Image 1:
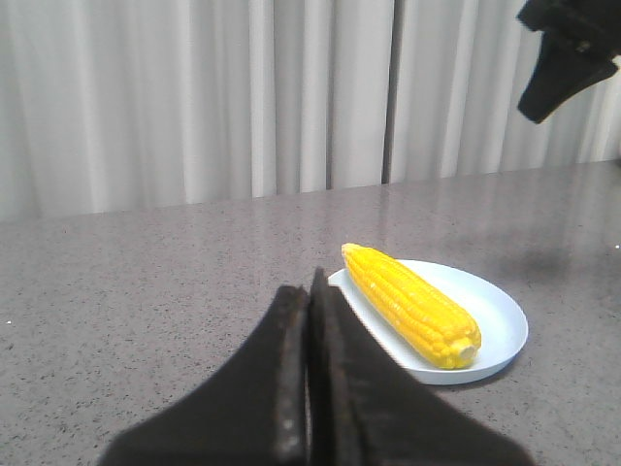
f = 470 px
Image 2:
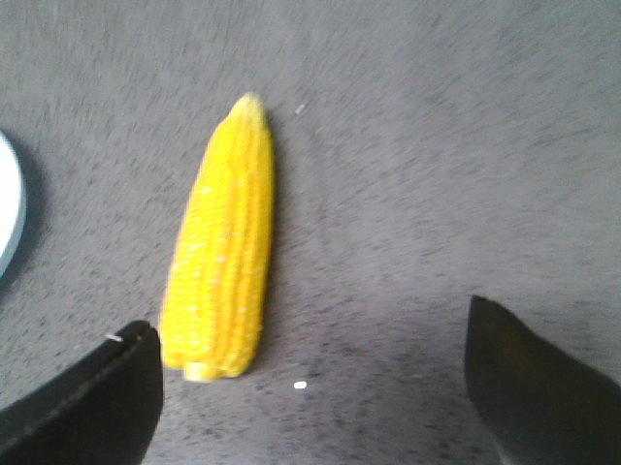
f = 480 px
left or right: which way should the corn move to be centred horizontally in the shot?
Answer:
Right
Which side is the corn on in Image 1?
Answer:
Right
